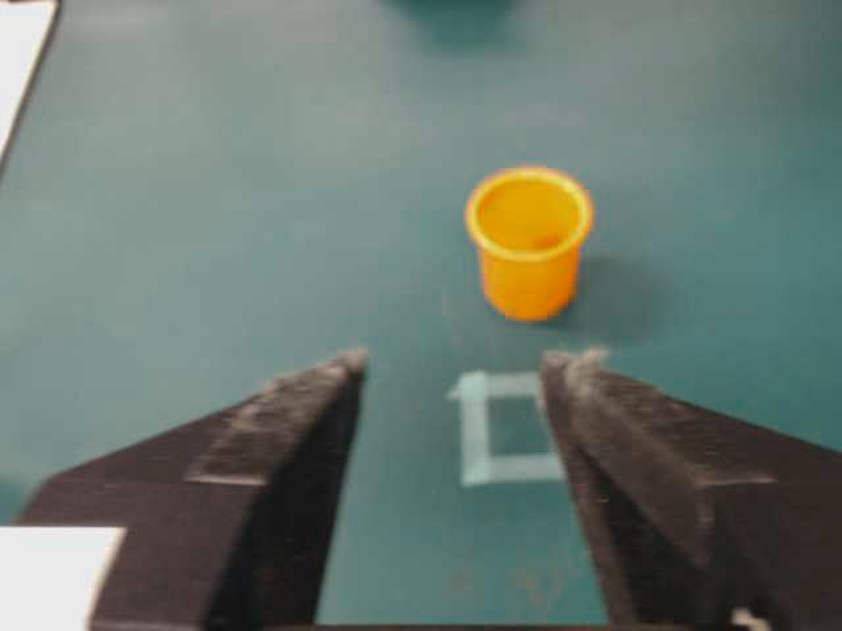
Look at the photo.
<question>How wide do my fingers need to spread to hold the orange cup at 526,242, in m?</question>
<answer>Looks like 0.056 m.</answer>
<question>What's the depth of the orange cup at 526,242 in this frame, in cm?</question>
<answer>Its depth is about 44.7 cm.</answer>
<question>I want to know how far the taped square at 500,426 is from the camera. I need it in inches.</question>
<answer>About 16.1 in from the camera.</answer>
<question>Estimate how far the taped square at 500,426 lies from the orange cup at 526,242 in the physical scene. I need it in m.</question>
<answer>Close to 0.102 m.</answer>
